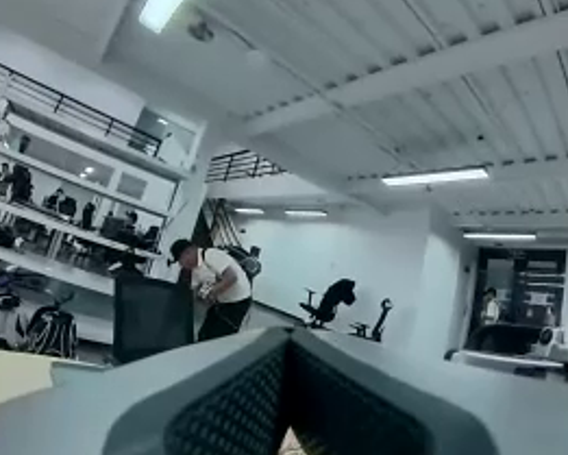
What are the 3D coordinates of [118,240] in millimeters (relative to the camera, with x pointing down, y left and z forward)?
(155, 1517, 2871)

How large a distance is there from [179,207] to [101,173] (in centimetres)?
601.9

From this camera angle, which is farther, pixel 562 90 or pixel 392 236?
pixel 392 236

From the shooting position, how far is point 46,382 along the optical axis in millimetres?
698

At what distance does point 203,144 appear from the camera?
12.180ft

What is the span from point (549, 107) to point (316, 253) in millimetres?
4336

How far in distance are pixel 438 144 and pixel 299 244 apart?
337.0 cm

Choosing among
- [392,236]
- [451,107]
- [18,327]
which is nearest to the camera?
[18,327]

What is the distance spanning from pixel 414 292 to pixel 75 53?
5450mm

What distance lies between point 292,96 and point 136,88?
1.744m

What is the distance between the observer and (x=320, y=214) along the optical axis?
601.8cm

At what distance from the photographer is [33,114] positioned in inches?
93.45

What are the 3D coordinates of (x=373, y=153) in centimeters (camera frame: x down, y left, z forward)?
(-92.6, -114.5, 402.4)

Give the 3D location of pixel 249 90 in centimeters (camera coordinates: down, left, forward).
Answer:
(-145.0, 37.6, 326.1)

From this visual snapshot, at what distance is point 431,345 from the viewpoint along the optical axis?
16.827 ft

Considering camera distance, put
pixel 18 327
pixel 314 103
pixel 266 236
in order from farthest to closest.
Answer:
pixel 266 236
pixel 314 103
pixel 18 327

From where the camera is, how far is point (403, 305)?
493.3 cm

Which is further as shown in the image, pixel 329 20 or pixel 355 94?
pixel 355 94

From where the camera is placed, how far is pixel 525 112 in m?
2.344

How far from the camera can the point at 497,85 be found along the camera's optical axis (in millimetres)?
2153

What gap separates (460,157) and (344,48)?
7.046ft

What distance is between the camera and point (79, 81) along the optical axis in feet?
23.099

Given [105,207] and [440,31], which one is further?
[105,207]
